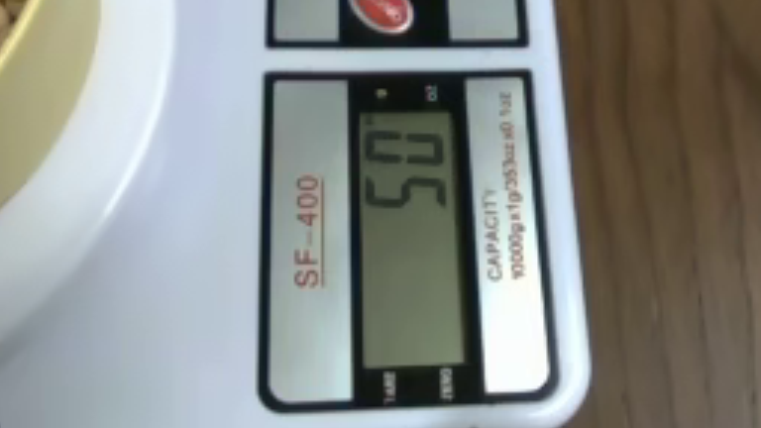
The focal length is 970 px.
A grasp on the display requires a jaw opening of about 0.019m.
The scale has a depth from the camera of 0.185m.
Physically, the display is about 0.050m in length.
